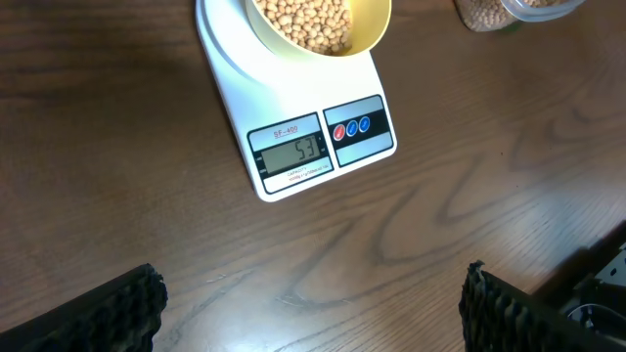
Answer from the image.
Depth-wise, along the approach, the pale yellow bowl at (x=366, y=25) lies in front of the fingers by 8.9 inches.
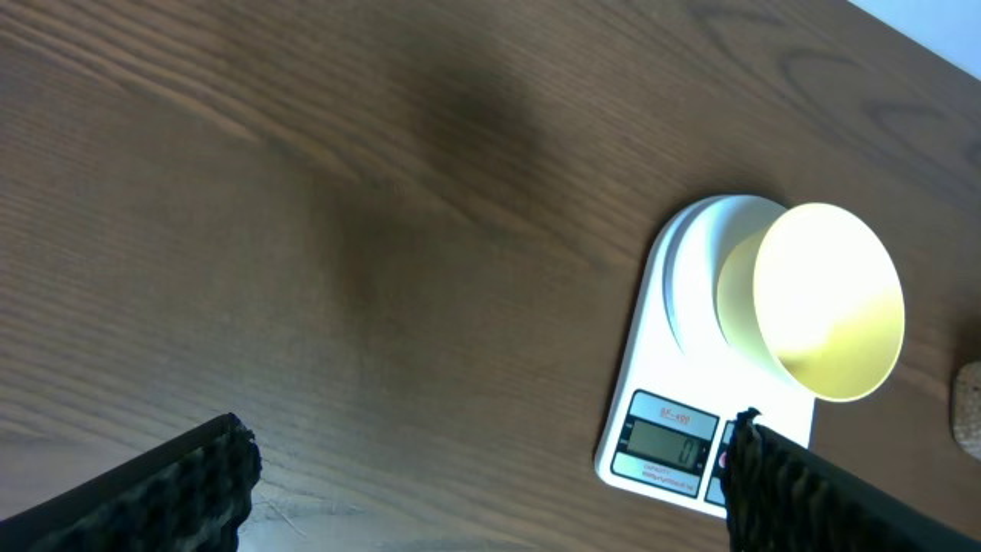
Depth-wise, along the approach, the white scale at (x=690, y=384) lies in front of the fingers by 7.6 inches.
